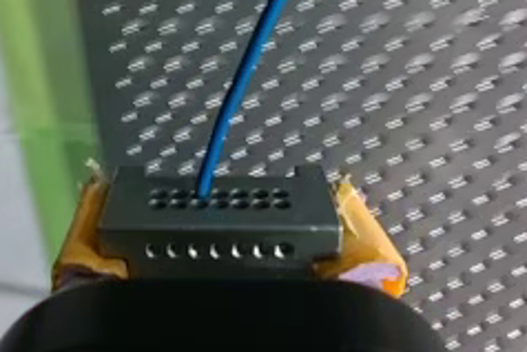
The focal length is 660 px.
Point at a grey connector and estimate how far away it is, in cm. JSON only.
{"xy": [218, 213], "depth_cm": 12.4}
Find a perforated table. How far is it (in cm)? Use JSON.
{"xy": [512, 105], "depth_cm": 31.1}
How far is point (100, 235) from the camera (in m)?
0.123
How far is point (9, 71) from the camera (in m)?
0.372
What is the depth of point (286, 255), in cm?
12.2
